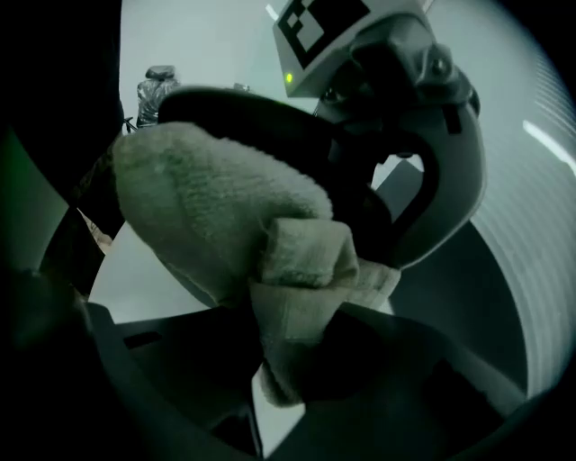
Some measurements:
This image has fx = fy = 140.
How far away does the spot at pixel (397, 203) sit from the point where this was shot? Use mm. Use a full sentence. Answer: The spot at pixel (397, 203) lies at roughly 296mm from the camera.
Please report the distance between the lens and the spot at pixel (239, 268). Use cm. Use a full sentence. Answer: Relative to the camera, the spot at pixel (239, 268) sits at a depth of 8.2cm.
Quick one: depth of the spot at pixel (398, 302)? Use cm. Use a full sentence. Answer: From the viewpoint of this photo, the spot at pixel (398, 302) is 24.9cm away.
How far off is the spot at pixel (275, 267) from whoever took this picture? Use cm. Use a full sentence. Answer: The spot at pixel (275, 267) sits 6.7cm from the camera.
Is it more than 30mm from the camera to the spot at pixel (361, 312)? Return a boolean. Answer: True
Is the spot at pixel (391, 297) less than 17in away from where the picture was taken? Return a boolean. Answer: True
